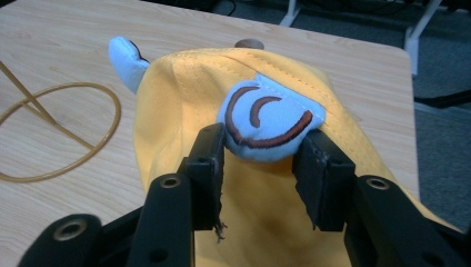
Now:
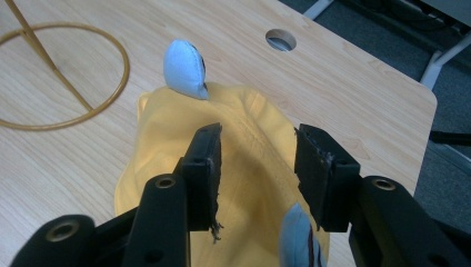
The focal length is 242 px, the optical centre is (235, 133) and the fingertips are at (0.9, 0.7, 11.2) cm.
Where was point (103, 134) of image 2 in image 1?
[108, 165]
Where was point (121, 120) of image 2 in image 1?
[122, 149]
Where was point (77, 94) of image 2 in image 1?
[78, 138]
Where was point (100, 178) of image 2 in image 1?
[112, 203]
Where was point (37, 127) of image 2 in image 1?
[47, 175]
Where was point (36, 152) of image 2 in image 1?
[50, 197]
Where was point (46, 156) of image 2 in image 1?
[59, 197]
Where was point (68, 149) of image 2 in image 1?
[78, 186]
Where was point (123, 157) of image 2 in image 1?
[130, 180]
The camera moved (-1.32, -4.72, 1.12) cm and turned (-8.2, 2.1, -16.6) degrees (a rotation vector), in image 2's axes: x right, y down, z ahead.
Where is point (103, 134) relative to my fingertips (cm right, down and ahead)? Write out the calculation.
In image 1: (108, 165)
Lens distortion: small
Corrected for the turn = (108, 165) rotated by (8.2, -2.1, 16.6) degrees = (97, 91)
Shift in y = 91 - 134 = -43 px
Pixels from centre = 91 - 133 = -42 px
Depth = (focal length × move down - pixels from centre × move ahead) / shift = (242 × (-4.72) - (-42) × 1.12) / (-43) = (-1142.24 - (-47.04)) / (-43) = -1095.2 / (-43) = 25.5 cm
Right of the camera = (x - centre x) × depth / focal length = (103 - 235) × 25.5 / 242 = -13.9 cm
Down from the camera = (y - centre y) × depth / focal length = (134 - 133) × 25.5 / 242 = 0.1 cm
Offset = (right, down, depth) - fingertips = (-13.9, 0.1, 25.5) - (0.9, 0.7, 11.2) = (-14.8, -0.6, 14.3) cm
Between the fingers? no
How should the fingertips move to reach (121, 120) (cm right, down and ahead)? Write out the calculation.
In image 1: (122, 149)
Lens distortion: small
Corrected for the turn = (122, 149) rotated by (8.2, -2.1, 16.6) degrees = (115, 79)
Shift in y = 79 - 120 = -41 px
Pixels from centre = 79 - 133 = -54 px
Depth = (focal length × move down - pixels from centre × move ahead) / shift = (242 × (-4.72) - (-54) × 1.12) / (-41) = (-1142.24 - (-60.48)) / (-41) = -1081.76 / (-41) = 26.4 cm
Right of the camera = (x - centre x) × depth / focal length = (121 - 235) × 26.4 / 242 = -12.4 cm
Down from the camera = (y - centre y) × depth / focal length = (120 - 133) × 26.4 / 242 = -1.4 cm
Offset = (right, down, depth) - fingertips = (-12.4, -1.4, 26.4) - (0.9, 0.7, 11.2) = (-13.3, -2.1, 15.2) cm
Between the fingers? no
